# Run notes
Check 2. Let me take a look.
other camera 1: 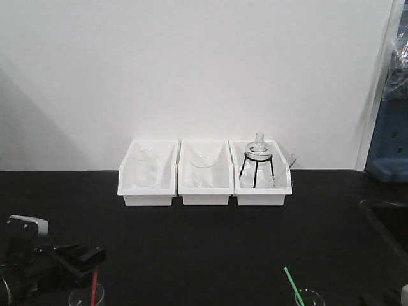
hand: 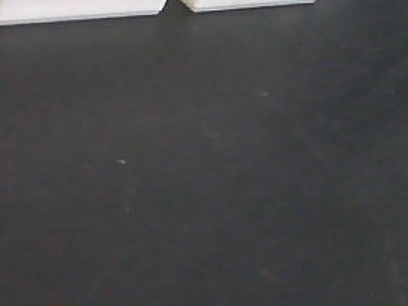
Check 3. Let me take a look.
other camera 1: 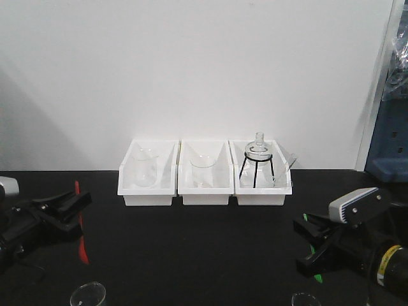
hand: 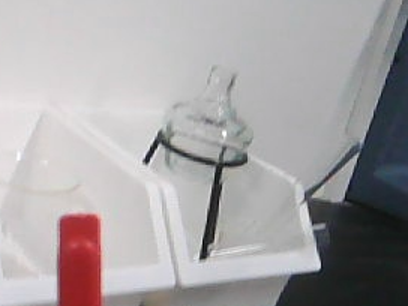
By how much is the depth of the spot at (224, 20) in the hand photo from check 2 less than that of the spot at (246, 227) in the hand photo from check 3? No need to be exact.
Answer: 14 cm
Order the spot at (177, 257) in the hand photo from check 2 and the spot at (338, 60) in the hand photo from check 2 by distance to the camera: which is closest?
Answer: the spot at (177, 257) in the hand photo from check 2
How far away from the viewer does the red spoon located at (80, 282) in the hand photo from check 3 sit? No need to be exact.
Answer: 10 cm
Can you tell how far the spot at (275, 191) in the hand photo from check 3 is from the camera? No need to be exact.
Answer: 68 cm
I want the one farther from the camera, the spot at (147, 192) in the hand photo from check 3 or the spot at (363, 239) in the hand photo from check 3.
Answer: the spot at (363, 239) in the hand photo from check 3
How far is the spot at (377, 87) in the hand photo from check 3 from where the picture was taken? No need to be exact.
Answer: 98 cm
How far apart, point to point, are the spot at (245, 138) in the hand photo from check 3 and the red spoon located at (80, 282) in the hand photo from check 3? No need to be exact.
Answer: 54 cm
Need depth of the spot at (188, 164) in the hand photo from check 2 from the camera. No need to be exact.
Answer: 39 cm
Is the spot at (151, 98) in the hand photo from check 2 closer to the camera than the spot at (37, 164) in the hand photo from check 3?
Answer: yes
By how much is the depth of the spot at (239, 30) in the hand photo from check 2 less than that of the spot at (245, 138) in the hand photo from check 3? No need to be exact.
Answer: 10 cm
